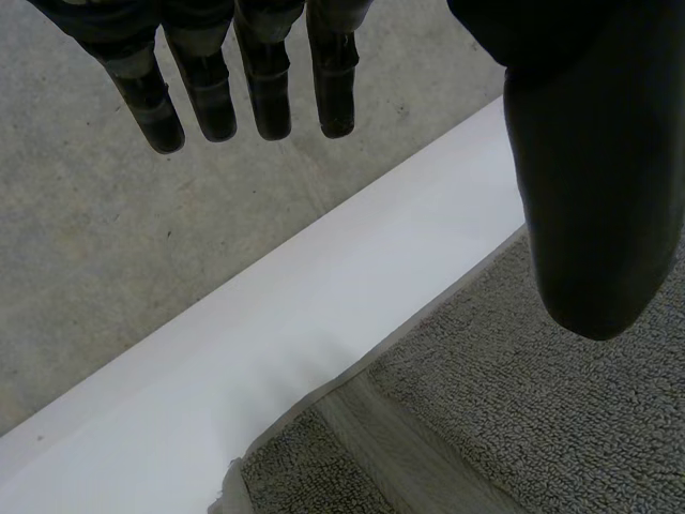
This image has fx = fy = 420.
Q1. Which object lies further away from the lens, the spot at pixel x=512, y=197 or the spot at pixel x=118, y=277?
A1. the spot at pixel x=118, y=277

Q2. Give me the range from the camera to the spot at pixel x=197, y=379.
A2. Approximately 0.390m.

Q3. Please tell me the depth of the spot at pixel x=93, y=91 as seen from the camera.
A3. The spot at pixel x=93, y=91 sits about 0.500m away.

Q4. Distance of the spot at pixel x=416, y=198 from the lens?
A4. 0.529m.

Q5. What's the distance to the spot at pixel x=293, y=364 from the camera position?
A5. About 0.333m.

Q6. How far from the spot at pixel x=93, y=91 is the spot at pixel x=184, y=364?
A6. They're about 0.346m apart.

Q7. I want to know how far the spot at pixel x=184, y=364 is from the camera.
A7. Depth: 0.432m.

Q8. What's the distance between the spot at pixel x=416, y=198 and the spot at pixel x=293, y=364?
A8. Approximately 0.285m.

